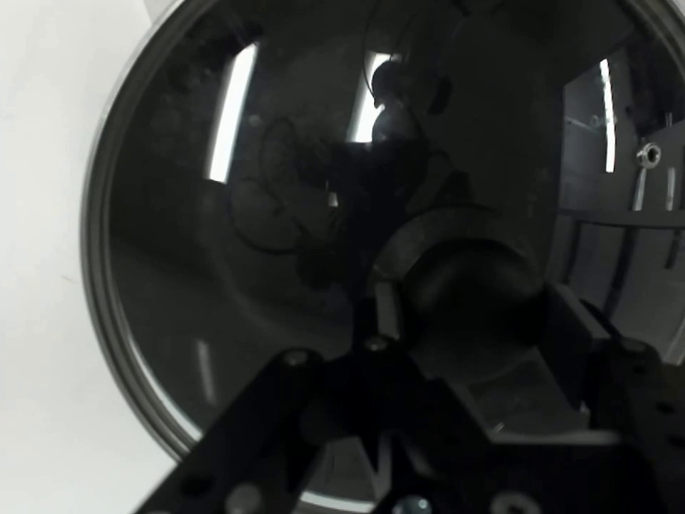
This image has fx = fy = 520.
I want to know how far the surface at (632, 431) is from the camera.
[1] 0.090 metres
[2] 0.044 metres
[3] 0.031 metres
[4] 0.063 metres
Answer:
1
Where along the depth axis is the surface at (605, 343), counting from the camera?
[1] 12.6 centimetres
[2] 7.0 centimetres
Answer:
1
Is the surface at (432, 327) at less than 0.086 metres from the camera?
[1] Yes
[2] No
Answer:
2
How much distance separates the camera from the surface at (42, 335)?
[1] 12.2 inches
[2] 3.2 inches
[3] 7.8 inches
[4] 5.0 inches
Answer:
1
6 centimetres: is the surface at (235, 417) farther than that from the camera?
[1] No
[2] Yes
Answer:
2
